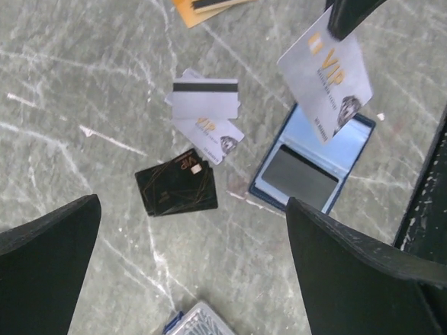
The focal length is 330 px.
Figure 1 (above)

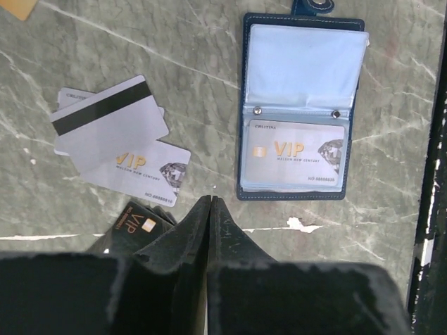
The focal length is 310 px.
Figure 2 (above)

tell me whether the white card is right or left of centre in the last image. Left
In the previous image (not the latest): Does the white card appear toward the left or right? Right
